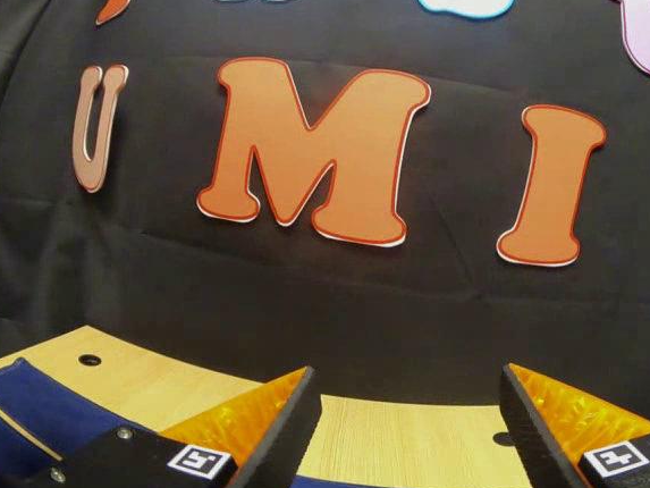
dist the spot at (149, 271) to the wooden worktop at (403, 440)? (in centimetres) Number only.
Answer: 61.9
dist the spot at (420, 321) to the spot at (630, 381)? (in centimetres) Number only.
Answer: 58.1
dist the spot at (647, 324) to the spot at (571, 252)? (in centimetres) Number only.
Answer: 32.0
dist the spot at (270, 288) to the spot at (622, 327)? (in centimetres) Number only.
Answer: 72.9
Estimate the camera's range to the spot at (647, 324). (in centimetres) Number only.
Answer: 54.9
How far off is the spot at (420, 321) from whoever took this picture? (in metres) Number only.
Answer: 0.631
